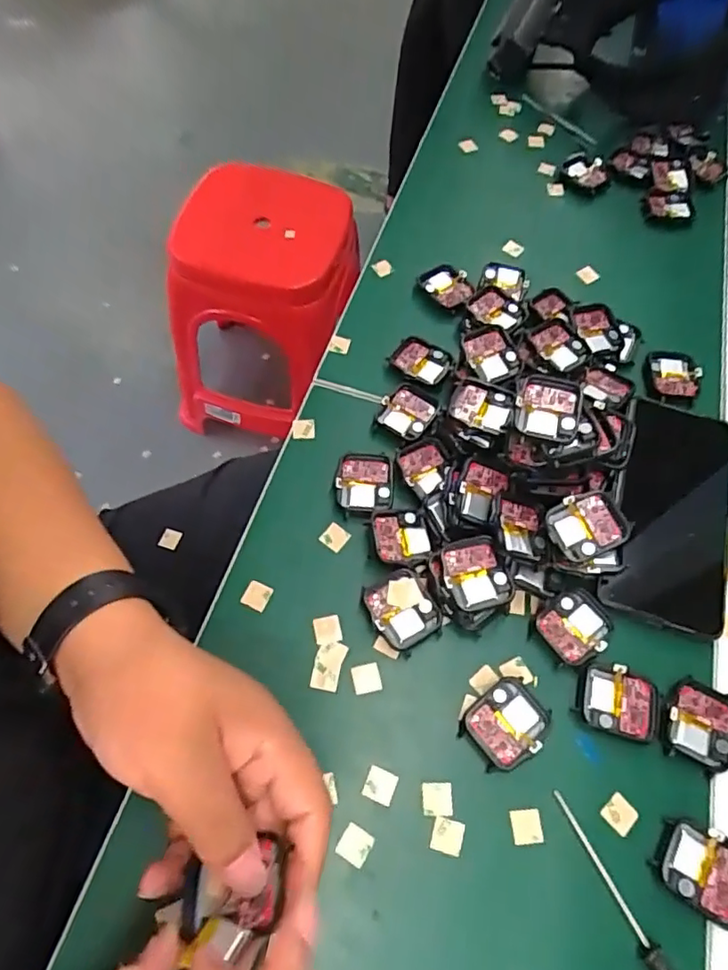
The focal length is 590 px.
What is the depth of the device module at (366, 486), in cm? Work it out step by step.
Edge pixels: (365, 454), (365, 518)
True size ≈ 4.3 cm
Size in the image = 518 − 454 = 64 px
Distance from the camera = focal length × true size ÷ size in the image = 590 × 4.3 ÷ 64 = 39.6 cm
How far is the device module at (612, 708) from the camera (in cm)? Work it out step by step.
Edge pixels: (577, 703), (657, 703)
True size ≈ 4.5 cm
Size in the image = 657 − 577 = 80 px
Distance from the camera = focal length × true size ÷ size in the image = 590 × 4.5 ÷ 80 = 33.2 cm
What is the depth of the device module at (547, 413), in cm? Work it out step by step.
Edge pixels: (514, 409), (581, 409)
True size ≈ 4.1 cm
Size in the image = 581 − 514 = 67 px
Distance from the camera = focal length × true size ÷ size in the image = 590 × 4.1 ÷ 67 = 36.1 cm
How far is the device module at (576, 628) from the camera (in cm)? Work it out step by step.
Edge pixels: (551, 599), (593, 658)
True size ≈ 4.4 cm
Size in the image = √((593 − 551)² + (658 − 599)²) = 72 px
Distance from the camera = focal length × true size ÷ size in the image = 590 × 4.4 ÷ 72 = 36.1 cm
